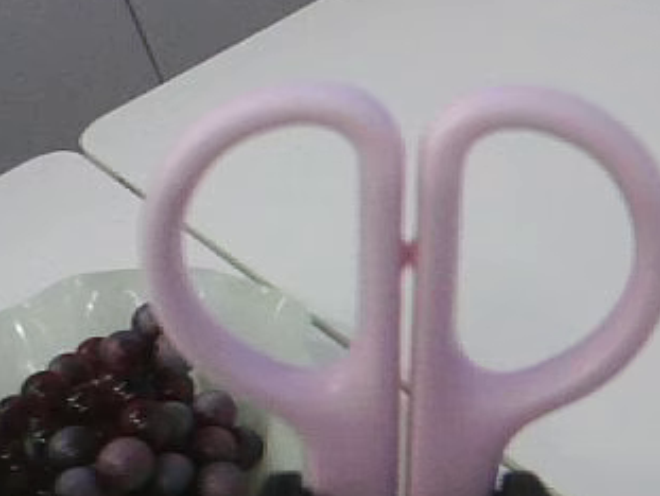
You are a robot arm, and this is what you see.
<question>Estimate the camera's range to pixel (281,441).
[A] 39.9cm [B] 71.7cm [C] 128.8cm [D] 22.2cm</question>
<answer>[A]</answer>
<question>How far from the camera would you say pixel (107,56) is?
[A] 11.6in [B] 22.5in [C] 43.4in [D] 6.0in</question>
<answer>[C]</answer>
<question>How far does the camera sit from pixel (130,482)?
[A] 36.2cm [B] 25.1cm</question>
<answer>[A]</answer>
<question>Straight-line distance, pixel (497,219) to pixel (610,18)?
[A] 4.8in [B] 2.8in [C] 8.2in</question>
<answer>[C]</answer>
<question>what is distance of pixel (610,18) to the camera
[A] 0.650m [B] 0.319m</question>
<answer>[A]</answer>
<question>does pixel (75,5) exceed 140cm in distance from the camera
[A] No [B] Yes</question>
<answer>[A]</answer>
